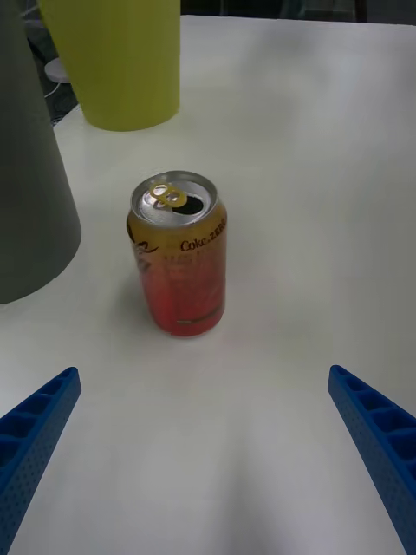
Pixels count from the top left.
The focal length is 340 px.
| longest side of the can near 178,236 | 12.9 centimetres |
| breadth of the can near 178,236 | 6.1 centimetres |
